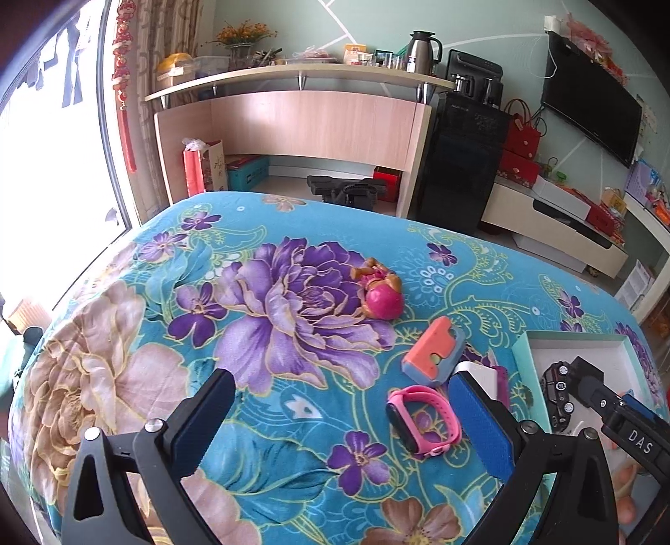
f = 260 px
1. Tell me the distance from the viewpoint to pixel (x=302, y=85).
Pixel (x=302, y=85) sits about 1015 millimeters away.
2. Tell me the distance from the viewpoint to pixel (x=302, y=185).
Pixel (x=302, y=185) sits about 1491 millimeters away.
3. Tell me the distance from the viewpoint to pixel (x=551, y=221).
Pixel (x=551, y=221) sits about 1022 millimeters away.
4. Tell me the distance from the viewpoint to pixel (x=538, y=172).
Pixel (x=538, y=172) sits about 1010 millimeters away.
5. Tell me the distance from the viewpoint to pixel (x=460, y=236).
Pixel (x=460, y=236) sits about 376 millimeters away.
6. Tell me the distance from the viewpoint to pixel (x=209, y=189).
Pixel (x=209, y=189) sits about 1135 millimeters away.
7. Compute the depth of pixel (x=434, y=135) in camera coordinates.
Maybe 994 millimeters.
